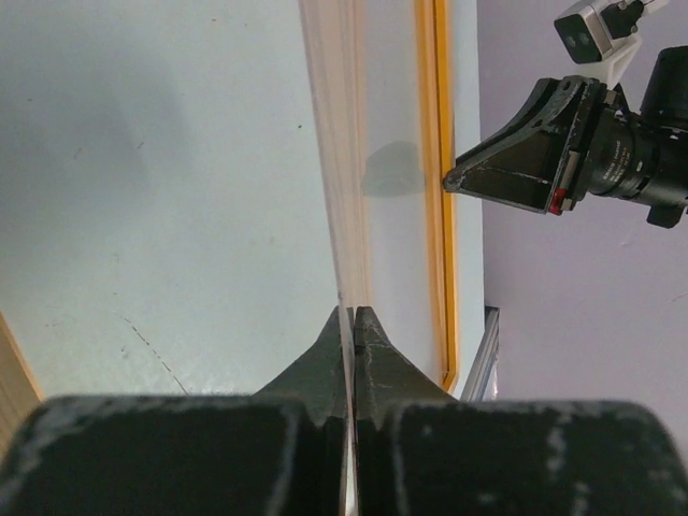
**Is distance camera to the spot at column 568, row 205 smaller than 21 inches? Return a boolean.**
True

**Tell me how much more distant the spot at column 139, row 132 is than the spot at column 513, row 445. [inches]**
The depth offset of the spot at column 139, row 132 relative to the spot at column 513, row 445 is 4.1 inches.

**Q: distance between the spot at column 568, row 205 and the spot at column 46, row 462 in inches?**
The spot at column 46, row 462 lies at a distance from the spot at column 568, row 205 of about 14.5 inches.

